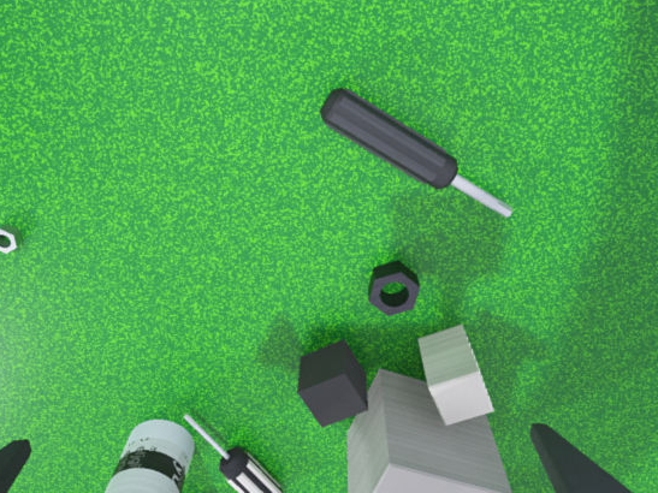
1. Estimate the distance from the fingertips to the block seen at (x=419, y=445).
about 8.0 inches
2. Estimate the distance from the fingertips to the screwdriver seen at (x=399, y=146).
about 6.7 inches
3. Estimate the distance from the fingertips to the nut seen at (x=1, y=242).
about 10.0 inches
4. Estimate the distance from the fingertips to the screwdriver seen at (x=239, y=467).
about 10.6 inches
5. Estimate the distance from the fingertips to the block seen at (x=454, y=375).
about 7.7 inches
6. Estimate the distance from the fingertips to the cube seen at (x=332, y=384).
about 7.8 inches
